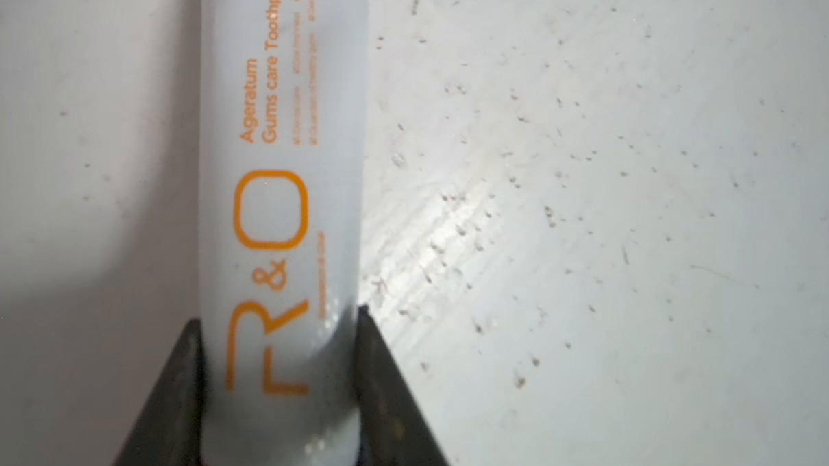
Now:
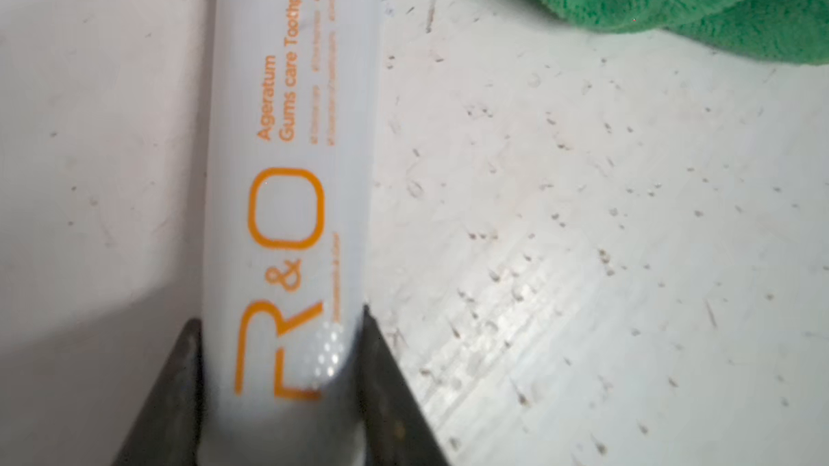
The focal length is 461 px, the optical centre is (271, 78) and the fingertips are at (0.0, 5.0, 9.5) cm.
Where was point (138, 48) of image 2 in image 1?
[142, 27]
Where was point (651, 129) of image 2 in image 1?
[593, 104]
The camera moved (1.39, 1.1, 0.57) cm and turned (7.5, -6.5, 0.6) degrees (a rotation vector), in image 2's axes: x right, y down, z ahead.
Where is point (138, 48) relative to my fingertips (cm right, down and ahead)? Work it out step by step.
In image 1: (142, 27)
Lens distortion: small
Without the rotation = (142, 27) rotated by (-7.5, 6.5, -0.6) degrees = (197, 89)
Shift in x = 197 − 138 = 59 px
Pixels from centre = 197 − 271 = -74 px
Depth = (focal length × move right − pixels from centre × move ahead) / shift = (461 × 1.39 − (-74) × 0.57) / 59 = (640.79 − (-42.18)) / 59 = 682.97 / 59 = 11.6 cm
Right of the camera = (x − centre x) × depth / focal length = (138 − 271) × 11.6 / 461 = -3.3 cm
Down from the camera = (y − centre y) × depth / focal length = (48 − 78) × 11.6 / 461 = -0.8 cm
From the fingertips = (right, down, depth) − fingertips = (-3.3, -0.8, 11.6) − (0.0, 5.0, 9.5) = (-3.3, -5.8, 2.1) cm
Between the fingers? no
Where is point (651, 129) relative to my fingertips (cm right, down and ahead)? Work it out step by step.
In image 1: (593, 104)
Lens distortion: small
Without the rotation = (593, 104) rotated by (-7.5, 6.5, -0.6) degrees = (685, 167)
Shift in y = 167 − 129 = 38 px
Pixels from centre = 167 − 78 = 89 px
Depth = (focal length × move down − pixels from centre × move ahead) / shift = (461 × 1.1 − 89 × 0.57) / 38 = (507.1 − 50.73) / 38 = 456.37 / 38 = 12.0 cm
Right of the camera = (x − centre x) × depth / focal length = (651 − 271) × 12.0 / 461 = 9.9 cm
Down from the camera = (y − centre y) × depth / focal length = (129 − 78) × 12.0 / 461 = 1.3 cm
From the fingertips = (right, down, depth) − fingertips = (9.9, 1.3, 12.0) − (0.0, 5.0, 9.5) = (9.9, -3.7, 2.5) cm
Between the fingers? no
